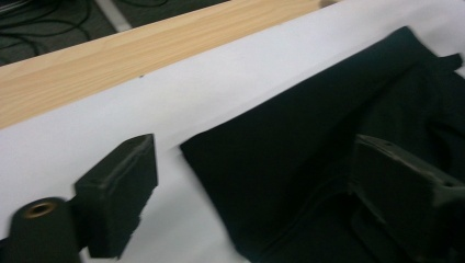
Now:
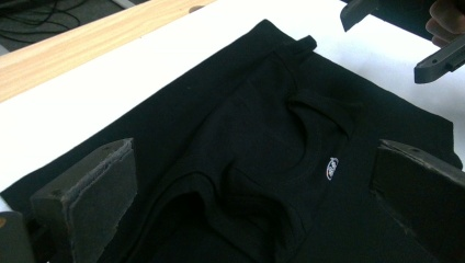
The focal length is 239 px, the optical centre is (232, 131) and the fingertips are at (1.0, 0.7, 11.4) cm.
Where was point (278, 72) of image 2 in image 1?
[420, 88]
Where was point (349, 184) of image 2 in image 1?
out of view
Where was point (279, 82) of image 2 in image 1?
[421, 99]
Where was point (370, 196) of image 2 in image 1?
out of view
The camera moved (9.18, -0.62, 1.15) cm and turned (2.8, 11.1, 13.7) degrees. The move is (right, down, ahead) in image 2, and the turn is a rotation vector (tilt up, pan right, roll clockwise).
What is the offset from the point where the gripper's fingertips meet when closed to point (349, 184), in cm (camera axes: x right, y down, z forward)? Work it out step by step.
Same point in image 1: out of view, so can't triangulate
Depth ~ 23.4 cm
Right of the camera = (x - centre x) * depth / focal length = (349 - 232) * 23.4 / 239 = 11.5 cm
Down from the camera = (y - centre y) * depth / focal length = (184 - 131) * 23.4 / 239 = 5.2 cm
Offset = (right, down, depth) - fingertips = (11.5, 5.2, 23.4) - (1.0, 0.7, 11.4) = (10.5, 4.5, 12.0) cm
Is that point where the fingertips would close? no
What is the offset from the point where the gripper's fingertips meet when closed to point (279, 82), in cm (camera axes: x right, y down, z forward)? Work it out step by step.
Same point in image 1: (421, 99)
Lens distortion: small
Without the rotation = (421, 99) rotated by (-2.8, -11.1, -13.7) degrees = (345, 80)
Parallax in x = 345 - 279 = 66 px
Pixels from centre = 345 - 232 = 113 px
Depth = (focal length * move right - pixels from centre * move ahead) / parallax = (239 * 9.18 - 113 * 1.15) / 66 = (2194.02 - 129.95) / 66 = 2064.07 / 66 = 31.3 cm
Right of the camera = (x - centre x) * depth / focal length = (279 - 232) * 31.3 / 239 = 6.2 cm
Down from the camera = (y - centre y) * depth / focal length = (82 - 131) * 31.3 / 239 = -6.4 cm
Offset = (right, down, depth) - fingertips = (6.2, -6.4, 31.3) - (1.0, 0.7, 11.4) = (5.2, -7.1, 19.9) cm
Is that point where the fingertips would close? no
